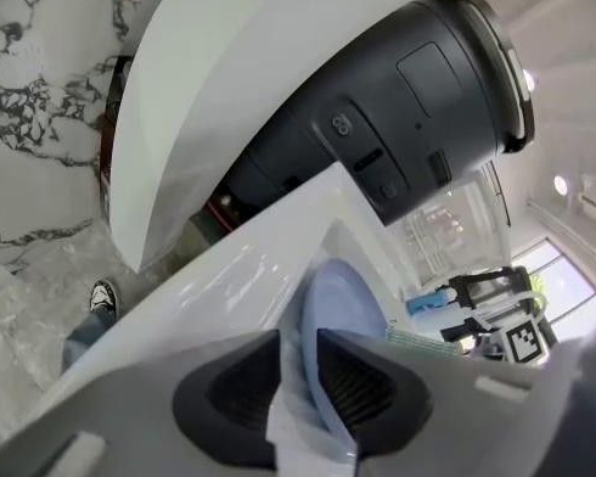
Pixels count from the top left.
[request] Can you measure pixel (x=457, y=285) to pixel (x=454, y=212)? In millimeters, please.
[reply] ~436 millimeters
[request] Who is nearer to the camera, pixel (x=173, y=191) or pixel (x=207, y=88)?
[reply] pixel (x=207, y=88)
[request] What's the camera-distance offset of pixel (x=457, y=285) beyond pixel (x=443, y=177)? In millimeters, please.
[reply] ~336 millimeters
[request] Does pixel (x=454, y=212) lie farther from the camera than pixel (x=304, y=175)? Yes or no?
[reply] yes
[request] In three-dimensional space, how far apart are pixel (x=443, y=177) and pixel (x=304, y=175)? In millimeters, please.
[reply] ~411 millimeters
[request] Is pixel (x=344, y=138) less than 300 millimeters from the camera? Yes or no?
[reply] no
